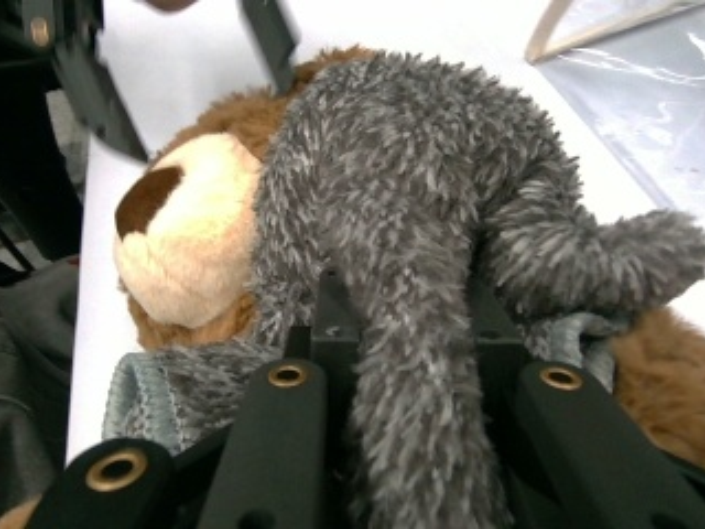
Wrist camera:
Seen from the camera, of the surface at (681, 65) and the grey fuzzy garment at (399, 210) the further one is the surface at (681, 65).
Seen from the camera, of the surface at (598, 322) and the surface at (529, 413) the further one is the surface at (598, 322).
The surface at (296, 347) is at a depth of 0.084 m.
